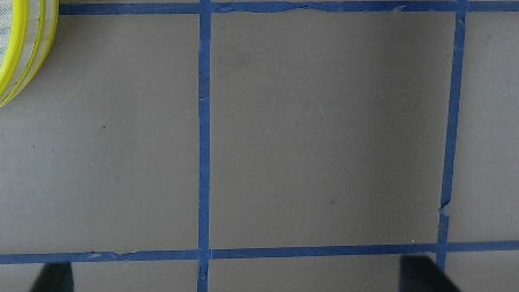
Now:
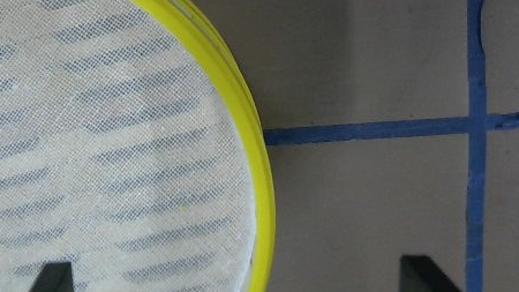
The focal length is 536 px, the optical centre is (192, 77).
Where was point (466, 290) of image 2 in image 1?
[199, 120]
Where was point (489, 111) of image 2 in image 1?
[212, 0]
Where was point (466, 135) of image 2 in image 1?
[198, 15]
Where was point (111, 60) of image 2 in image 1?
out of view
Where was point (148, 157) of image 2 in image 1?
out of view
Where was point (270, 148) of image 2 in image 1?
[71, 16]
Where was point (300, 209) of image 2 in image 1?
[91, 60]
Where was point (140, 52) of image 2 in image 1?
out of view
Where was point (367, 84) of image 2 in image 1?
out of view
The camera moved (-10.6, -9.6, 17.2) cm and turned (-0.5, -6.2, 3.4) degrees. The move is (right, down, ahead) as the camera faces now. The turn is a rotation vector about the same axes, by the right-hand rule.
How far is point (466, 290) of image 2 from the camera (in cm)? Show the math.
Same point in image 1: (199, 120)
Lens distortion: small
With the camera's turn undone = (199, 120) rotated by (0.5, 6.2, -3.4) degrees = (260, 113)
Disparity in x = 260 - 466 = -206 px
Pixels from centre = 260 - 192 = 68 px
Depth = (focal length * move right - pixels from centre * move ahead) / disparity = (536 * (-10.6) - 68 * 17.2) / (-206) = (-5681.6 - 1169.6) / (-206) = -6851.2 / (-206) = 33.3 cm
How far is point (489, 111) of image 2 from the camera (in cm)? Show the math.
Same point in image 1: (212, 0)
Lens distortion: small
With the camera's turn undone = (212, 0) rotated by (0.5, 6.2, -3.4) degrees = (266, -8)
Disparity in x = 266 - 489 = -223 px
Pixels from centre = 266 - 192 = 74 px
Depth = (focal length * move right - pixels from centre * move ahead) / disparity = (536 * (-10.6) - 74 * 17.2) / (-223) = (-5681.6 - 1272.8) / (-223) = -6954.4 / (-223) = 31.2 cm
